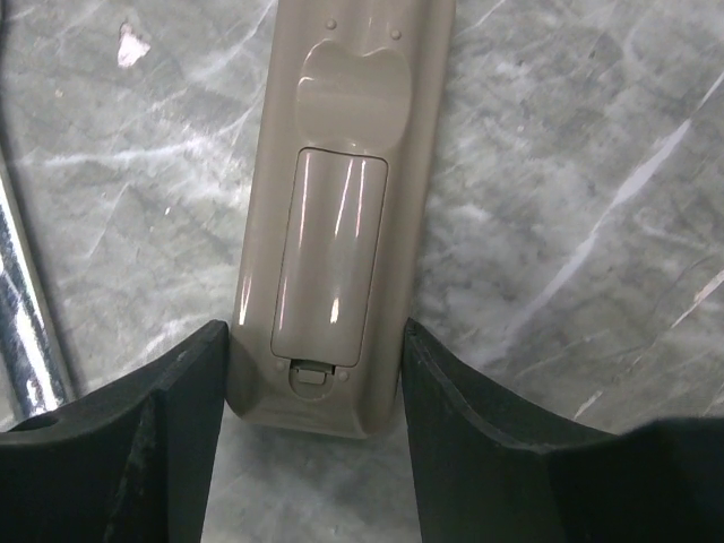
1. Could you tell me how far apart the remote control seen at 342,216 and the surface at 174,37 really are in inches? Return JSON.
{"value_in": 3.2}
2. Is the distance from the camera to the surface at 721,460 smaller than the distance from the camera to the remote control seen at 342,216? Return JSON.
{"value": true}
3. Camera distance of the surface at 522,41 in inches? Return JSON.
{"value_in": 5.9}
4. I want to know how far the surface at 110,135 is from the surface at 522,41. Report lengths in inches. Return JSON.
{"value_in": 5.1}
5. How far are the surface at 173,182 and the surface at 721,460 from each other in inches? Return JSON.
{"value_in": 5.9}
6. Quick sanity check: the surface at 110,135 more than 12 in out from the camera? Return JSON.
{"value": false}
